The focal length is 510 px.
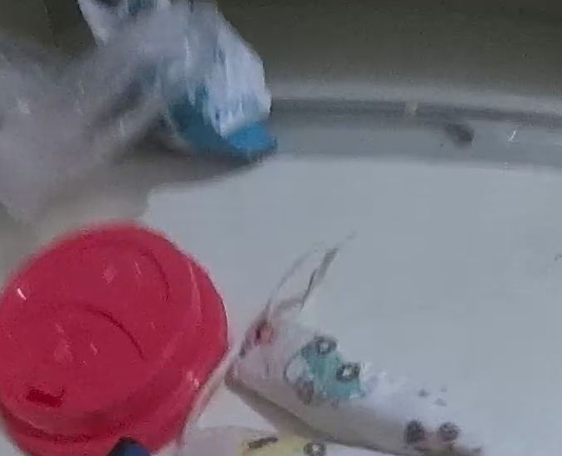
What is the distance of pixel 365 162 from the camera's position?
8.84 inches

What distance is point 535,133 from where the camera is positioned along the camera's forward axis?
0.769 ft

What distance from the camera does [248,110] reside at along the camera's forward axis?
0.748ft

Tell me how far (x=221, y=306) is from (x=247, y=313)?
0.49 inches

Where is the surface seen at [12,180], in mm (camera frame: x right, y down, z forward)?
(-117, -24, 200)

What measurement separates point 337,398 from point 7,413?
0.350ft

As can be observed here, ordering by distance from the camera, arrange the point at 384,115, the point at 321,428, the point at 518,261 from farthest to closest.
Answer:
the point at 384,115, the point at 518,261, the point at 321,428

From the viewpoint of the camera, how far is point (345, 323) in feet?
0.54

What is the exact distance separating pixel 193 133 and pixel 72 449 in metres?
0.14

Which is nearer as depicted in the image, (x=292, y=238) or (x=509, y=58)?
(x=292, y=238)

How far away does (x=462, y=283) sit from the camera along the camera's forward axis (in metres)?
0.17

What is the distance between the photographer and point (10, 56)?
0.743 feet

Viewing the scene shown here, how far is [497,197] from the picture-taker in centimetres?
20.2

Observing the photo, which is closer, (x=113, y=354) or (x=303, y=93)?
(x=113, y=354)

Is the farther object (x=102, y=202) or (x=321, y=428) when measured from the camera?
(x=102, y=202)

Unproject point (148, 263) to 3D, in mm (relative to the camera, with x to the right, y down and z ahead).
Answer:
(-43, 11, 161)

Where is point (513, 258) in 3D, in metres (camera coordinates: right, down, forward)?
(0.086, 0.010, 0.176)

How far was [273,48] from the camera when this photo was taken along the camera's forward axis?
1.053 feet

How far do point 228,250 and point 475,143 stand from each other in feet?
0.42

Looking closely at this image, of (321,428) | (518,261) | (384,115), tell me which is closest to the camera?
(321,428)

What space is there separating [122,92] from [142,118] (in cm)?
1.4

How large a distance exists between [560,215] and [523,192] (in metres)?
0.02

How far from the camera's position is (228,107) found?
0.22 metres
